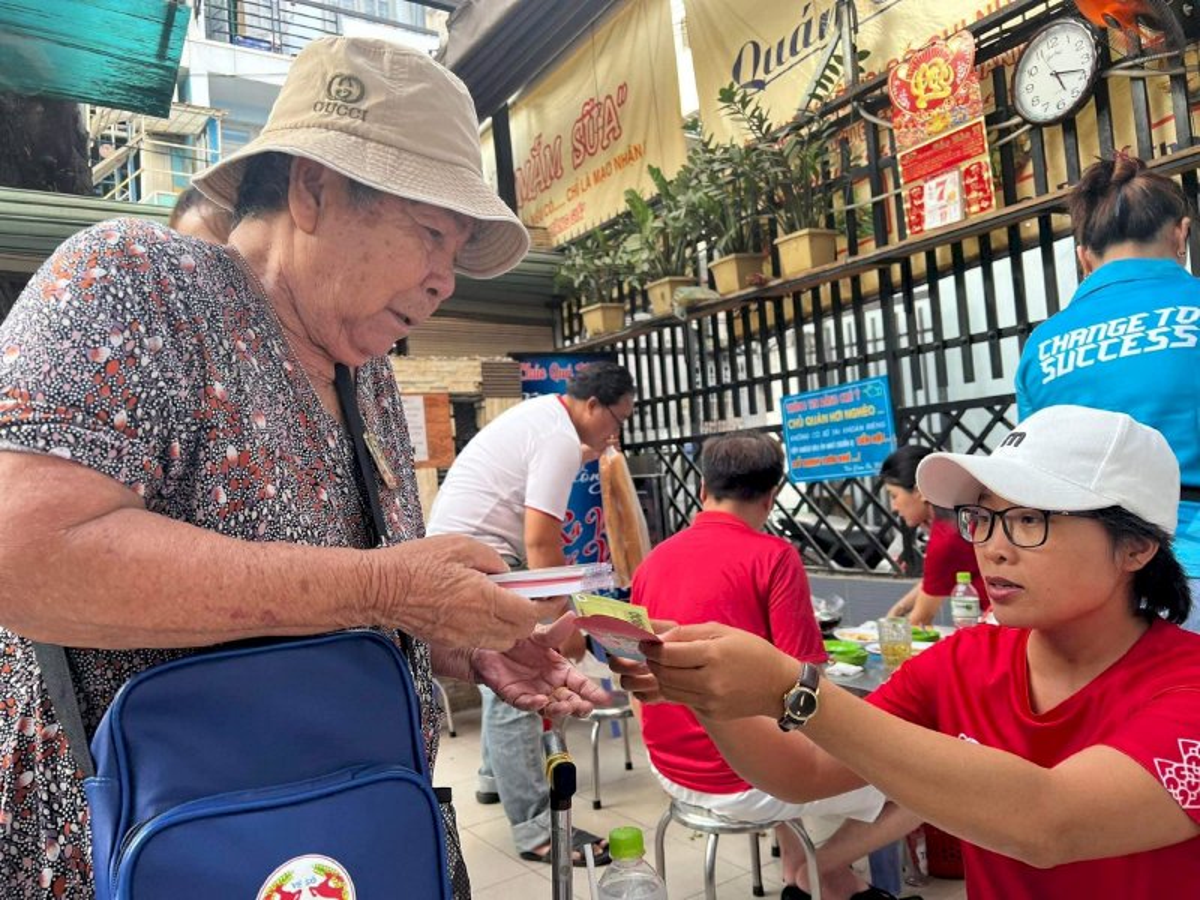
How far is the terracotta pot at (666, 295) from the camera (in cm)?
550.0
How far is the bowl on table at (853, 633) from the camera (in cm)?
326.4
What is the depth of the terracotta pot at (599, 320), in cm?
632.8
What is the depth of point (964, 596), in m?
2.97
